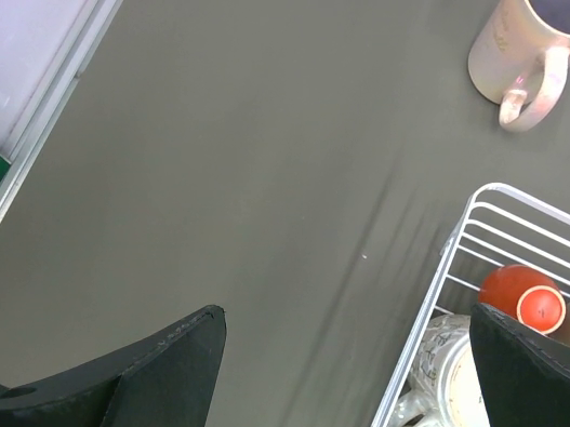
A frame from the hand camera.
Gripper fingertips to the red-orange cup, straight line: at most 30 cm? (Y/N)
Y

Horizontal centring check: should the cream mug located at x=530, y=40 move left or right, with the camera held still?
left

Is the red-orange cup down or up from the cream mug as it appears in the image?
down

